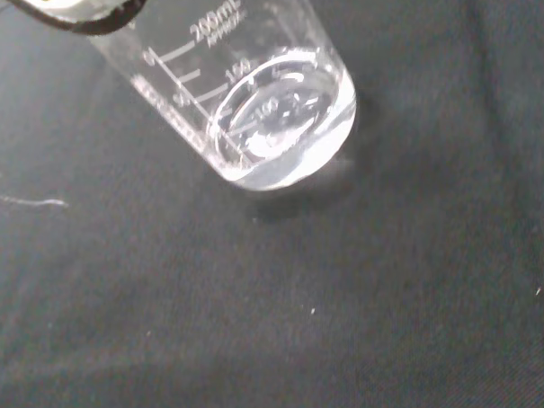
The spot at (442, 264) and the spot at (119, 116): which one is nearer to the camera? -> the spot at (442, 264)
Length of the straight line joining the spot at (528, 395) and the spot at (456, 400) (mm)? -> 17 millimeters
How far do you reckon the spot at (442, 264) is from the spot at (419, 182) (mm)? -> 32 millimeters
In terms of distance to the camera, which is greater: the spot at (530, 219) or the spot at (250, 286)? -> the spot at (250, 286)
